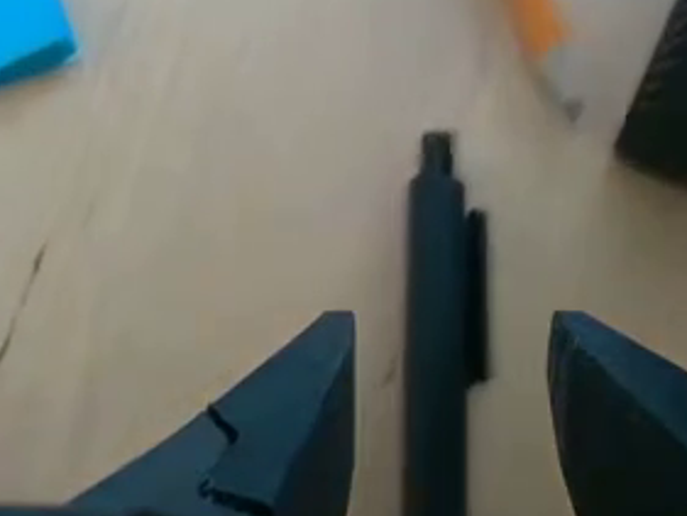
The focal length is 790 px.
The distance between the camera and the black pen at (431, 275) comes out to 5.1in.
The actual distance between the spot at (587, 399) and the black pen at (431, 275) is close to 1.8in.
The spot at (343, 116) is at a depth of 5.8in.
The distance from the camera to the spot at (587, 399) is 3.4in.
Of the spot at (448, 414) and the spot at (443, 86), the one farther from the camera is the spot at (443, 86).
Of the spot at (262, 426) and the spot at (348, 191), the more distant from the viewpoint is the spot at (348, 191).
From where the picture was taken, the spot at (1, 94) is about 6.0in away.
